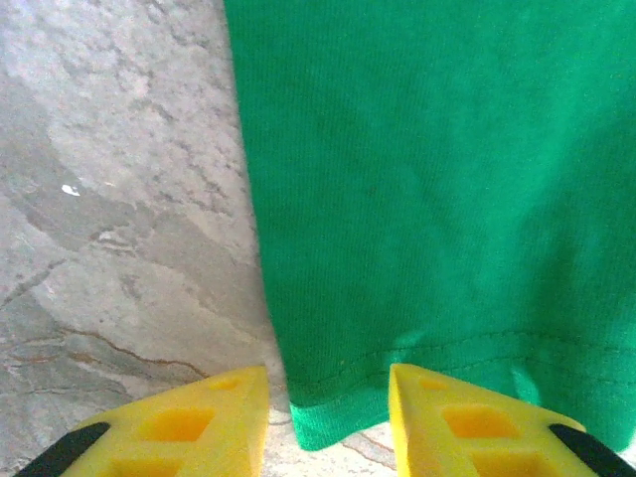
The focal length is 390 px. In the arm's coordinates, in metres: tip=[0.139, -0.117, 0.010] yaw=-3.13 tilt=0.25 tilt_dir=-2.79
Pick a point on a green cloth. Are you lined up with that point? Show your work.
Green cloth: pixel (440, 148)
Spot straight below the gripper: (328, 385)
Gap right in the image ≈ 0.023 m
Gap up in the image ≈ 0.056 m
Image right, in the arm's axes = (cos(yaw), sin(yaw)) = (cos(-3.13), sin(-3.13)) = (-1.000, -0.012)
Image up, in the arm's axes = (-sin(yaw), cos(yaw)) = (0.012, -1.000)
Move = gap right × image right + gap up × image up = 0.023 × (-1.000, -0.012) + 0.056 × (0.012, -1.000) = (-0.022, -0.056) m
Target = tip + move = (0.139, -0.117) + (-0.022, -0.056) = (0.117, -0.173) m
Length of the move = √((-0.022)² + (-0.056)²) = 0.060 m
Lined up (within 0.02 m)? 0.060 ≥ 0.02, so no
